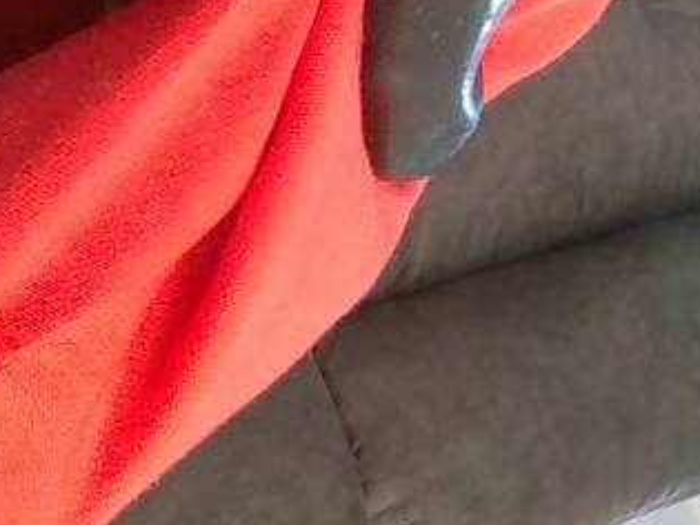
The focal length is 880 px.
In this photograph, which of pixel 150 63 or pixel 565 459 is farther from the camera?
pixel 565 459

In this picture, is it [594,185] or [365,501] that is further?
[594,185]

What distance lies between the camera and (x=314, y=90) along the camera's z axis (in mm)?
63

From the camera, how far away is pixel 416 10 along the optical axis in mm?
62

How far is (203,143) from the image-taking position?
0.060 m

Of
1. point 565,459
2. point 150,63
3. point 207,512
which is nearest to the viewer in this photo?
point 150,63

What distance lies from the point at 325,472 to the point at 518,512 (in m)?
0.152

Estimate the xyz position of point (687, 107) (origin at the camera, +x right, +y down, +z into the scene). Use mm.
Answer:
(305, -143, 839)

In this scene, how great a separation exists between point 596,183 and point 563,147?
4.5 centimetres

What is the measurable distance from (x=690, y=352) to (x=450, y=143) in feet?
2.351

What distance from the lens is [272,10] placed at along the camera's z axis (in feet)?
0.185

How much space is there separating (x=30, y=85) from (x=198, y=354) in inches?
1.19

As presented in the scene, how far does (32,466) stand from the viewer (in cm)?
7.8

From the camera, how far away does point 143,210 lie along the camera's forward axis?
0.199 feet

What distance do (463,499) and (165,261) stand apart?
0.633m

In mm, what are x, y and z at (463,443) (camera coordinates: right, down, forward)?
(79, 129, 669)

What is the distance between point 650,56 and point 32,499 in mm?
832

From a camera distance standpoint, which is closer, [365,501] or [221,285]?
[221,285]

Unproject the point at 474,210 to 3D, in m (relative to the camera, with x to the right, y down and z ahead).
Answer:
(0.099, -0.044, 0.739)

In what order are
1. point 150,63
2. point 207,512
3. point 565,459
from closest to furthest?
point 150,63 < point 207,512 < point 565,459

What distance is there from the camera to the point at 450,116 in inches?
3.12

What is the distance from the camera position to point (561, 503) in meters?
0.701

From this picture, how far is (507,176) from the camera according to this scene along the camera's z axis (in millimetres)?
751
